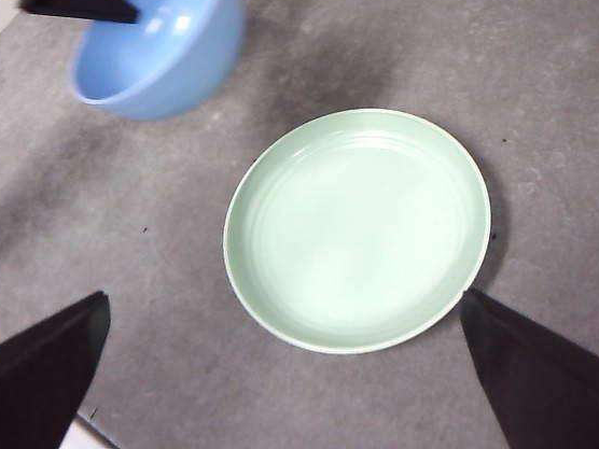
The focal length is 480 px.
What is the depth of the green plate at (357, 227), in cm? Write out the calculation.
Real size: about 19.6 cm
Opposite edges: (224, 230), (488, 230)
Apparent size = 488 - 224 = 264 px
Depth = focal length * real size / apparent size = 480 * 19.6 / 264 = 35.6 cm
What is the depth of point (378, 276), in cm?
35.3
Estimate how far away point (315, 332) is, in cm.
34.2
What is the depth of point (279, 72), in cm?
49.9
